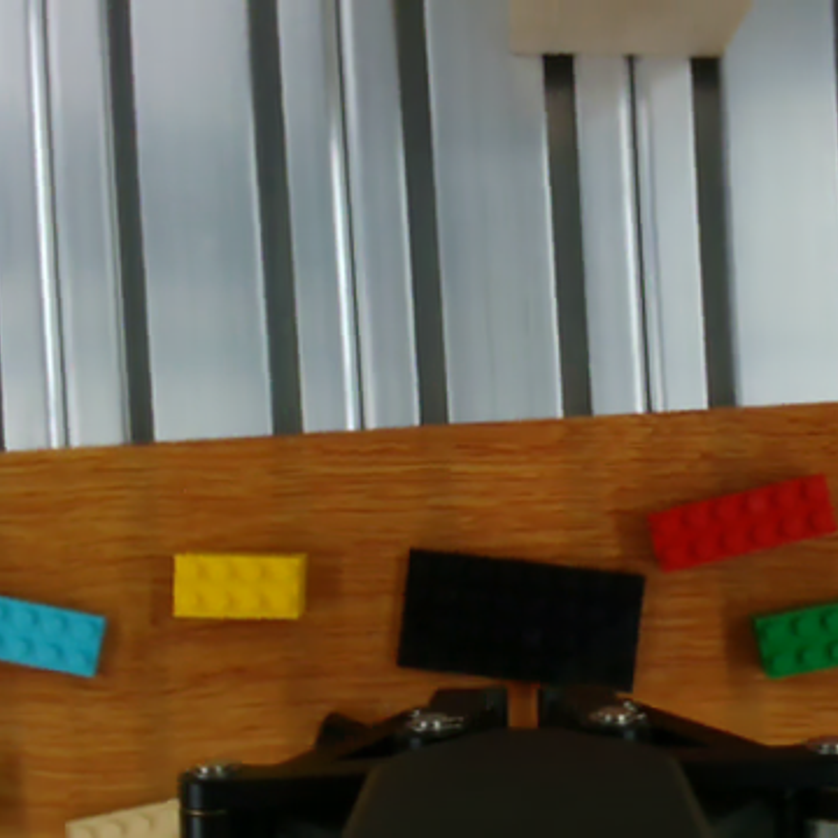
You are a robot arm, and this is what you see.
By true physical size, the smaller of the black block at column 513, row 620 and the green Lego block at column 818, row 638 is the green Lego block.
Which way the black block at column 513, row 620 moves to reach the green Lego block at column 818, row 638, left or right in the image: right.
In order to be centred horizontally, the red block at column 711, row 531 would have to be shifted to the left.
